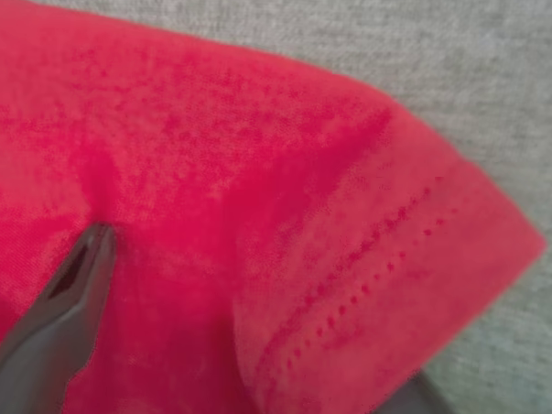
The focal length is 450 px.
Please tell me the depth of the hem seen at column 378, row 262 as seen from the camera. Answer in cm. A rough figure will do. 8 cm.
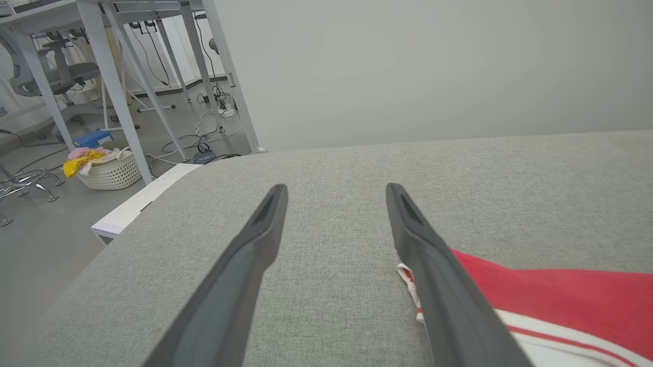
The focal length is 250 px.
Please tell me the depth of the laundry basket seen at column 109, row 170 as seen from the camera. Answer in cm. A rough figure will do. 110 cm.
